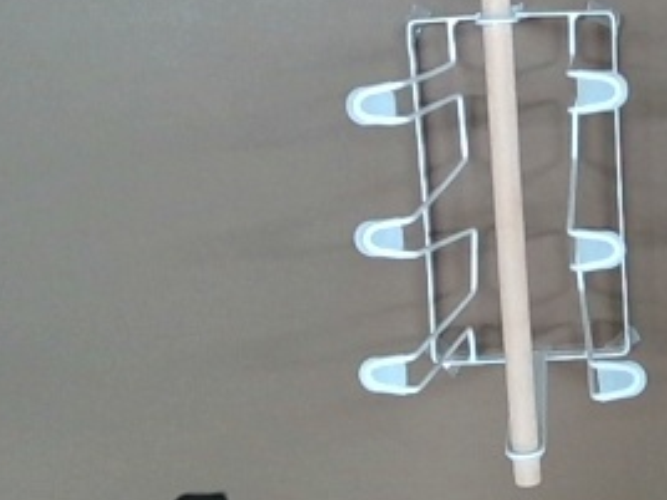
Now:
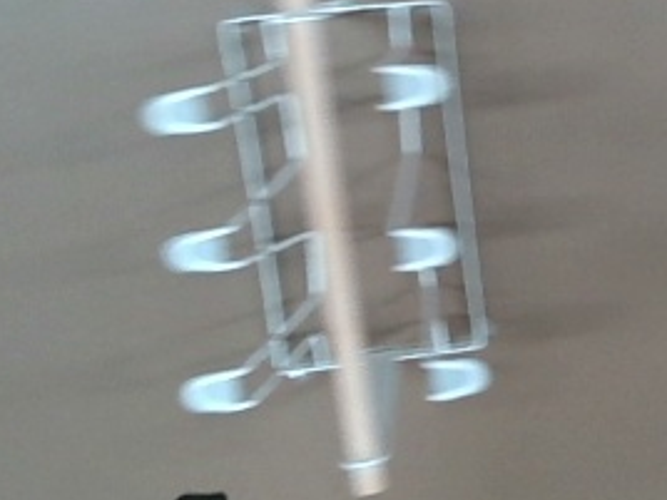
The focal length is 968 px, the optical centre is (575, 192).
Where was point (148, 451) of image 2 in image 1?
[303, 428]
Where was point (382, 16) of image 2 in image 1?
[559, 23]
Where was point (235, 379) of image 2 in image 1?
[408, 363]
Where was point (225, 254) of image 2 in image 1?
[400, 244]
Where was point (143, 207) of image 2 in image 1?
[318, 195]
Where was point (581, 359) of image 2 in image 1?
out of view
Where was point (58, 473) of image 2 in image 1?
[220, 442]
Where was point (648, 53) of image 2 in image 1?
out of view
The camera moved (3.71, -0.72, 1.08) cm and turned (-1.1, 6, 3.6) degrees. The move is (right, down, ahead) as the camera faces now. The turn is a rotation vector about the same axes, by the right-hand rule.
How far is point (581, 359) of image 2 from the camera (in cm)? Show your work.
In image 1: out of view, so can't triangulate
Estimated depth ≈ 66.2 cm
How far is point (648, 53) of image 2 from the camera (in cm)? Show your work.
In image 1: out of view, so can't triangulate
Estimated depth ≈ 63.0 cm
